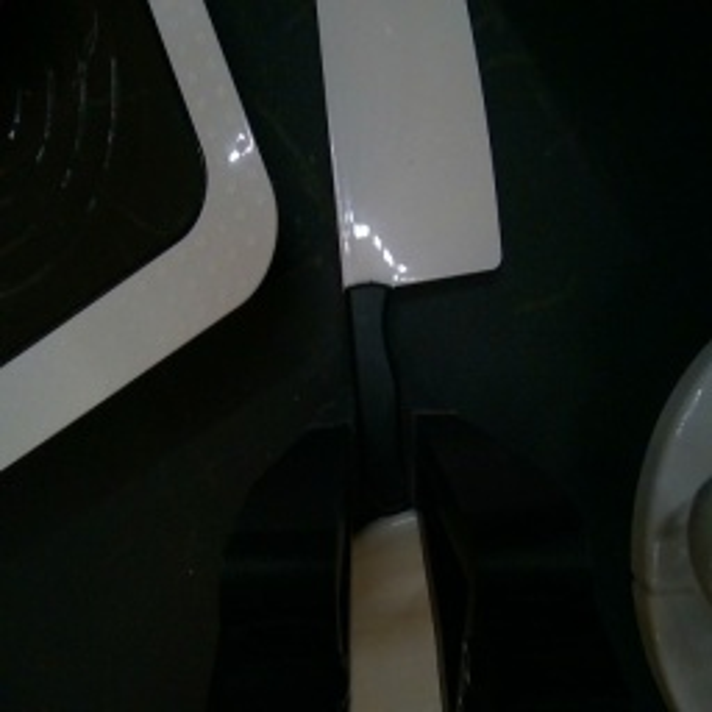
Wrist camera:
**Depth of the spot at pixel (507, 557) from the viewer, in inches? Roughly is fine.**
About 3in.

